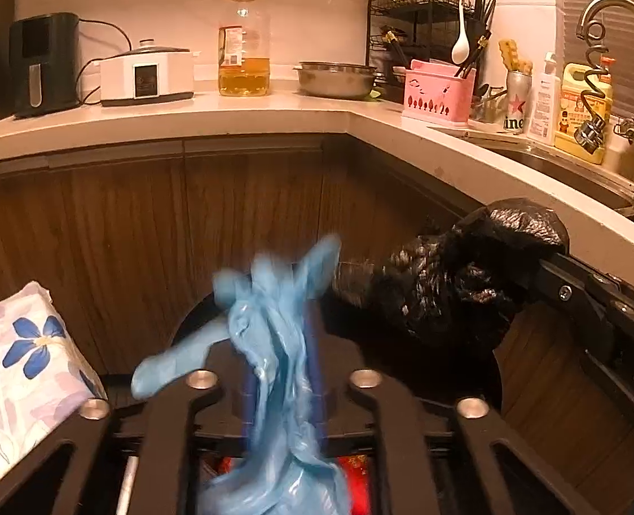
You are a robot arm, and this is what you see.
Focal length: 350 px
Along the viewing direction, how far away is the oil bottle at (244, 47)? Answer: 83.8 cm
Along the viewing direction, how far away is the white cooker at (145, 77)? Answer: 69.8 cm
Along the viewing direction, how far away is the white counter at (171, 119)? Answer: 57.3 cm
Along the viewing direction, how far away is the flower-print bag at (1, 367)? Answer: 22.7 cm
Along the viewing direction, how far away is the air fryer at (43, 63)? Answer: 61.0 cm
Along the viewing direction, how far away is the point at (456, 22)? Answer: 91.3 cm
